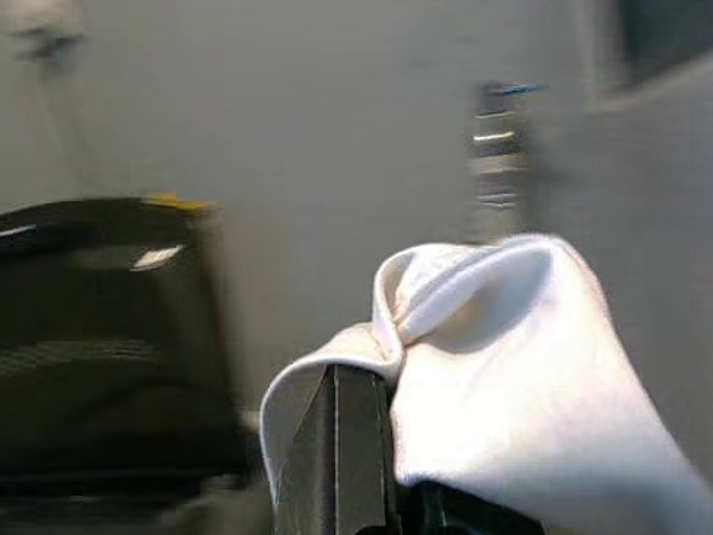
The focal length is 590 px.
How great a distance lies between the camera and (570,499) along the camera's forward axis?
67 mm

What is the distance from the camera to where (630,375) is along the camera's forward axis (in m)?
0.074

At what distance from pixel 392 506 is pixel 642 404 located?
0.032 metres

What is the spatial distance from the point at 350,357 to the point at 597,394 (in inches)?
1.33

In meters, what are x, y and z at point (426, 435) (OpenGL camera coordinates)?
(0.009, -0.021, -0.074)

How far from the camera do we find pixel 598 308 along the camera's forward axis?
0.268 ft

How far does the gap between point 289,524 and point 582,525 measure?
0.108ft

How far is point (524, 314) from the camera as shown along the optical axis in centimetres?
8.6

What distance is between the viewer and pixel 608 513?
6.7cm

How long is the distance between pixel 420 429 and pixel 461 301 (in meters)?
0.024

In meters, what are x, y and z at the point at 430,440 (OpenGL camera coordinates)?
(0.009, -0.021, -0.073)

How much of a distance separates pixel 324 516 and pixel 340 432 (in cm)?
1.1

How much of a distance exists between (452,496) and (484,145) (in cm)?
47.9

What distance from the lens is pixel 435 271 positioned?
100 millimetres

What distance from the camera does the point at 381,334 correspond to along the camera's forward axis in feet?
0.317

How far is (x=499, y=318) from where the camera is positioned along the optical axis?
89 mm

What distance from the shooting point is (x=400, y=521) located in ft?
0.226

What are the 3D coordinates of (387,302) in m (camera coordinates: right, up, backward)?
(0.005, -0.006, -0.102)
